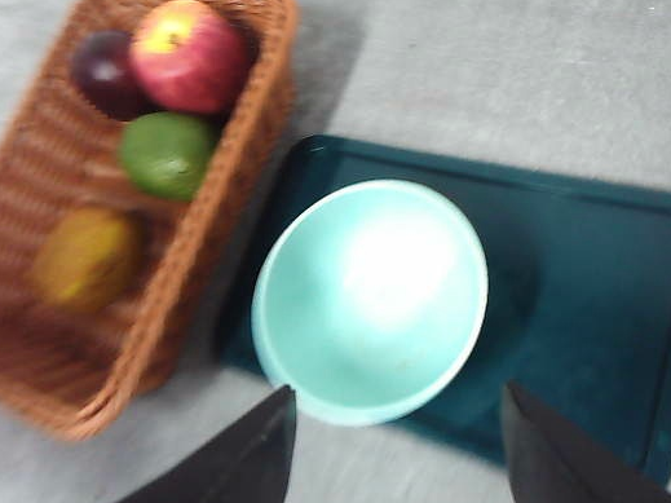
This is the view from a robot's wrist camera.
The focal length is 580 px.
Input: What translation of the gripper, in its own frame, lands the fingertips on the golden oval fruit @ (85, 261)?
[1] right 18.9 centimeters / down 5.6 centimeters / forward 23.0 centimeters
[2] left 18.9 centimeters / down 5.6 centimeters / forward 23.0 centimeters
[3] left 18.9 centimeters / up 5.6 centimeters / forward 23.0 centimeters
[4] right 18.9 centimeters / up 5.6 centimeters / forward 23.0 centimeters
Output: 2
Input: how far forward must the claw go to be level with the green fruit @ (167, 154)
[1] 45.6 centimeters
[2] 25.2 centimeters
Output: 2
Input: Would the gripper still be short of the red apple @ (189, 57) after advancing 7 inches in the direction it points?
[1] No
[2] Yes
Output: 2
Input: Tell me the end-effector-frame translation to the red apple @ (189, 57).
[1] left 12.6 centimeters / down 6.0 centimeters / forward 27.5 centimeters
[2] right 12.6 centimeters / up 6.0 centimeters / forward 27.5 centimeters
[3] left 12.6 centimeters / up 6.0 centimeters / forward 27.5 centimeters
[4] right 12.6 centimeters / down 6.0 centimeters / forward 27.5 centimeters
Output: 3
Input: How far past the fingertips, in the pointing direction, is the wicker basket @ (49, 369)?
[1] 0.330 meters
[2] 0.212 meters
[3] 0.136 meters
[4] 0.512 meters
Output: 2
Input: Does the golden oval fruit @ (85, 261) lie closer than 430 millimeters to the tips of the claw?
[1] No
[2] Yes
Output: 2
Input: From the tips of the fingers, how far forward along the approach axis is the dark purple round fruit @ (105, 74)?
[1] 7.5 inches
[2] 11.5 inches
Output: 2
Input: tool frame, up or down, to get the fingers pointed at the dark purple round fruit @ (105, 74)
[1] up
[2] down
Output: 1
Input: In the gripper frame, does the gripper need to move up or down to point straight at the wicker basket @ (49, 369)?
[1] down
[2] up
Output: 1
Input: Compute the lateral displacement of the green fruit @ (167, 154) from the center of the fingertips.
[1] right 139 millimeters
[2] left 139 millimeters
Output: 2
